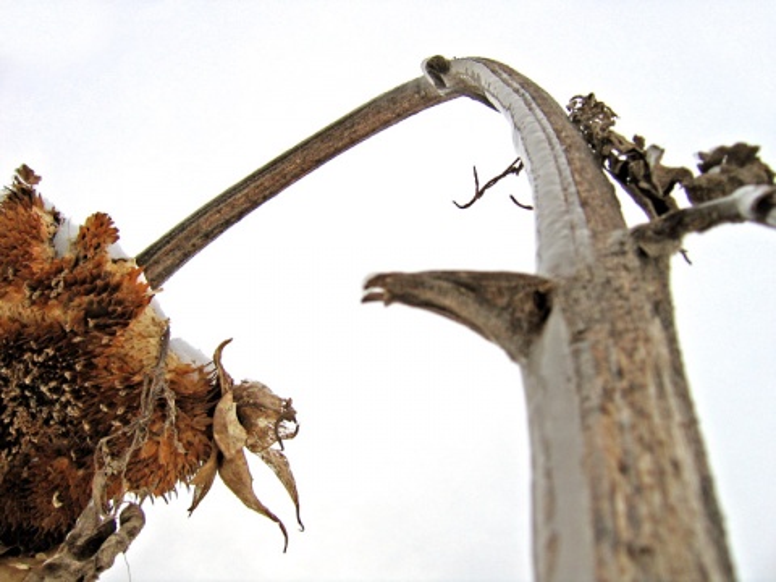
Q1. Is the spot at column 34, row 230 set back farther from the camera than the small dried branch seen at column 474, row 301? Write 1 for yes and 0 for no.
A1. 1

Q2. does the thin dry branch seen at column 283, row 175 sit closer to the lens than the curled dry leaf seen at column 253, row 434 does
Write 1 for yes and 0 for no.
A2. 0

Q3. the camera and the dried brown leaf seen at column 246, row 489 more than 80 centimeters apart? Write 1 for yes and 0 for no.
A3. 0

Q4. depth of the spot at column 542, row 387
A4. approx. 28.5 centimeters

